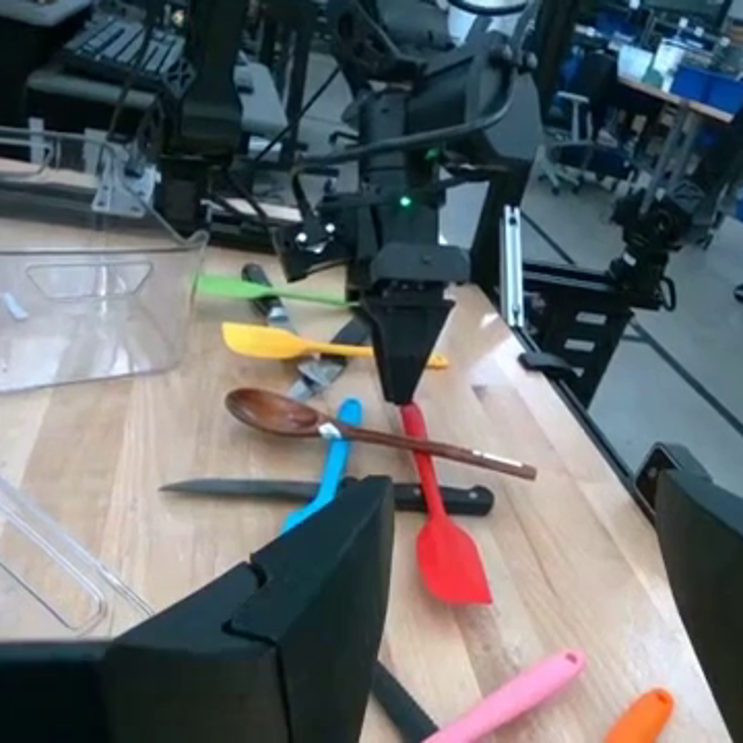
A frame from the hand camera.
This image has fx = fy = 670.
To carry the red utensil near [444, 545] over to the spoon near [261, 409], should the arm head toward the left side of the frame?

yes

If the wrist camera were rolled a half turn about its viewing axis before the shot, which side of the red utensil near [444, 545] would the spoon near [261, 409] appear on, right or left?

right

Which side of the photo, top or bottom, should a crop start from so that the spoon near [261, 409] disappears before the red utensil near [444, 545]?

top

